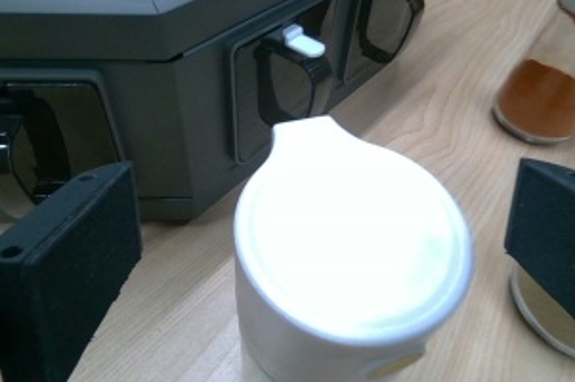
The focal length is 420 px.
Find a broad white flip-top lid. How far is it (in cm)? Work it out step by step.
Pixel: (354, 233)
Endpoints: (247, 187), (460, 299)
Span in the image = sqrt((460 - 247)^2 + (299 - 187)^2) = 241 px
Physical span: about 7.1 cm
Depth = focal length * physical span / span in the image = 420 * 7.1 / 241 = 12.4 cm
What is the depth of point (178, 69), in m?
0.196
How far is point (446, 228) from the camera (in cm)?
12.9
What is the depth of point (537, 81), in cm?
30.8
